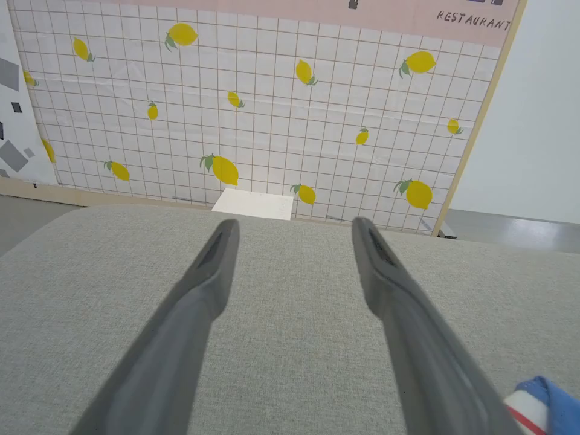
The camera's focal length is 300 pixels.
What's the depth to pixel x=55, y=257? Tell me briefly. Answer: 12.0 in.
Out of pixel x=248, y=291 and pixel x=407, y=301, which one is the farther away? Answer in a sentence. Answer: Pixel x=248, y=291 is further.
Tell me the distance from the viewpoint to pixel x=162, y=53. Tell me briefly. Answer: Close to 28.8 in.
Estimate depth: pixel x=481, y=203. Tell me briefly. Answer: Close to 43.4 in.
